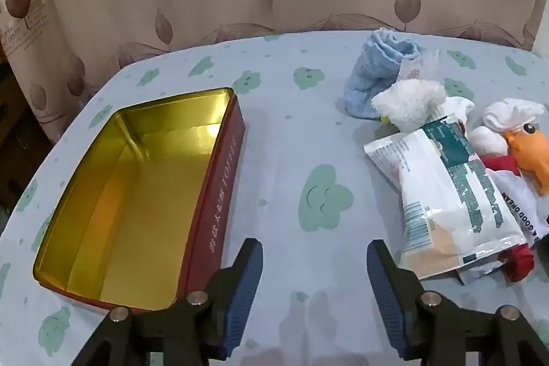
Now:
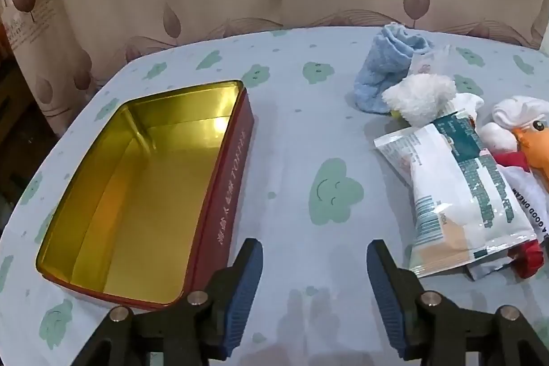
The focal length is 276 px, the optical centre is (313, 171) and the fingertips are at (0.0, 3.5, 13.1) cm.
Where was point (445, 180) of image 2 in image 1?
[433, 186]
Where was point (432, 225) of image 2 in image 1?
[420, 231]
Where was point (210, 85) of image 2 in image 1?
[202, 93]
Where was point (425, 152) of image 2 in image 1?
[414, 158]
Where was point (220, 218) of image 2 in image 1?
[212, 225]
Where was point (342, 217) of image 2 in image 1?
[331, 224]
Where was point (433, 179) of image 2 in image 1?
[422, 185]
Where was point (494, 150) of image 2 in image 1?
[484, 155]
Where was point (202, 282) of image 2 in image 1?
[199, 285]
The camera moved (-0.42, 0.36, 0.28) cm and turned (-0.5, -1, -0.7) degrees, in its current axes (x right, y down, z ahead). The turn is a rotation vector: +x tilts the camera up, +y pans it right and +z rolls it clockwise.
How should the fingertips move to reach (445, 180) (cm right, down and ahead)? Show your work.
In image 1: (433, 186)
Lens distortion: too large to triangulate
Depth by eye ~ 17.8 cm
Right of the camera ~ 9.3 cm
Down from the camera ~ 0.7 cm
From the fingertips = (right, down, depth) - fingertips = (9.3, 0.7, 17.8) - (0.0, 3.5, 13.1) = (9.3, -2.8, 4.7) cm
Between the fingers? no
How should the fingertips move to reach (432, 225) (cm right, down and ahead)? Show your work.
In image 1: (420, 231)
Lens distortion: small
With the camera's turn undone = (420, 231) rotated by (0.5, 1, 0.7) degrees = (425, 230)
Parallax in x = 425 - 432 = -7 px, too small to triangulate
Depth by eye ~ 16.9 cm
Right of the camera ~ 7.9 cm
Down from the camera ~ 3.6 cm
From the fingertips = (right, down, depth) - fingertips = (7.9, 3.6, 16.9) - (0.0, 3.5, 13.1) = (7.9, 0.1, 3.8) cm
Between the fingers? no
